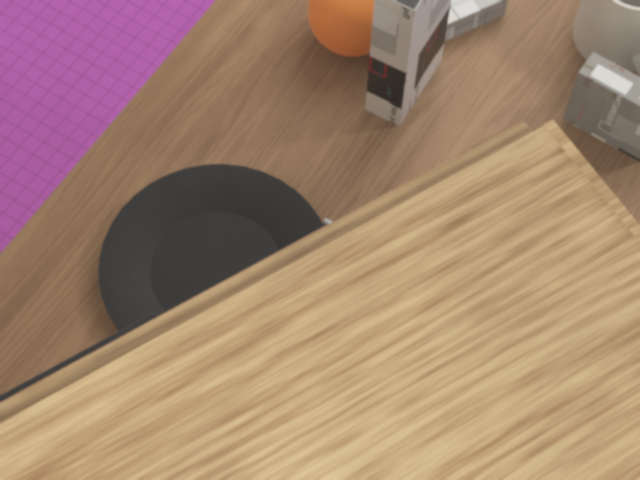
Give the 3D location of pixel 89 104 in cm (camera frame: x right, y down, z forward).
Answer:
(-34.7, -20.4, 197.1)

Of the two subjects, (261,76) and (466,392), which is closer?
(466,392)

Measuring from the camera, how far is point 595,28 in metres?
1.188

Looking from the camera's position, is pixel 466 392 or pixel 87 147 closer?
pixel 466 392

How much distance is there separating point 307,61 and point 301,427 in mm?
718

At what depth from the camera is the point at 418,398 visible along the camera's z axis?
0.554 meters

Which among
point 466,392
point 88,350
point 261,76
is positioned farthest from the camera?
point 261,76

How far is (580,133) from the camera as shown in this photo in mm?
1191

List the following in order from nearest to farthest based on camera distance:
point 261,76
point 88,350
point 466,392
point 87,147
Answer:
point 466,392 < point 88,350 < point 261,76 < point 87,147

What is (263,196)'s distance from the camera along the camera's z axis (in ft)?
3.749

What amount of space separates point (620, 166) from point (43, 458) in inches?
29.91

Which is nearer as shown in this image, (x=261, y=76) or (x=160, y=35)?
(x=261, y=76)

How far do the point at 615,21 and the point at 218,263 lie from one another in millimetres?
412

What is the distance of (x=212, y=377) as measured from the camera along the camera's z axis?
1.827ft

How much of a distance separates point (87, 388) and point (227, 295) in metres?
0.075

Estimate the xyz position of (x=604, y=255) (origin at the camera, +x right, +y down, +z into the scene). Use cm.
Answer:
(12.8, 0.7, 58.7)

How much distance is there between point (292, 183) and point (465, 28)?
23.1 cm

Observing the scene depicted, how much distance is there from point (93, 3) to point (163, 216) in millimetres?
1012

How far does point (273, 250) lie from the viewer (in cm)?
112.7

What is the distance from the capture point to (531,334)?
56.9 centimetres

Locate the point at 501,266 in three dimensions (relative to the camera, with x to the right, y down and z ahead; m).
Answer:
(0.081, 0.012, 0.583)

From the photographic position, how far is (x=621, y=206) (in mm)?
598

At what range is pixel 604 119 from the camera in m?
1.160
